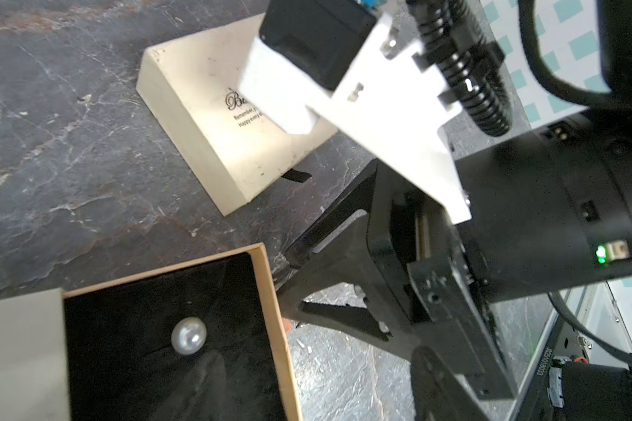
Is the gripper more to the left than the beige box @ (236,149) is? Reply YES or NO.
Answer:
NO
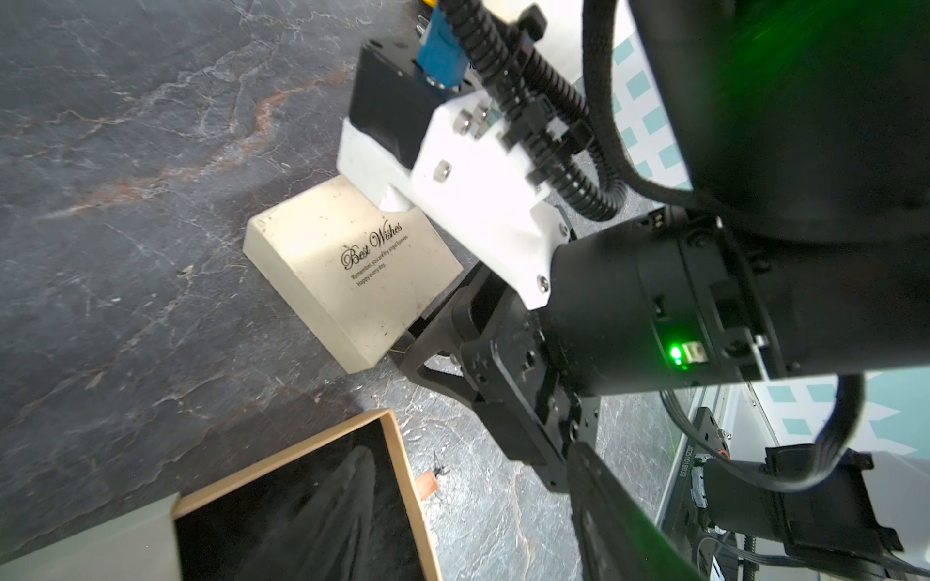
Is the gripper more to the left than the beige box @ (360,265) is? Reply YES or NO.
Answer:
NO
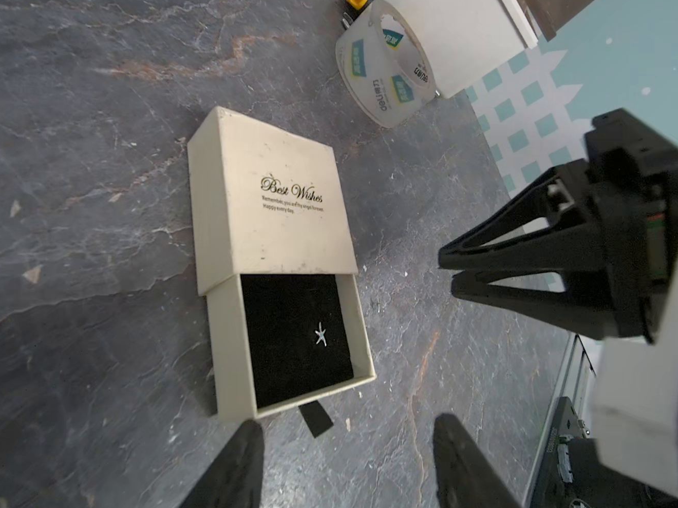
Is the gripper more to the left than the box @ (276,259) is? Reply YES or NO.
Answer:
NO
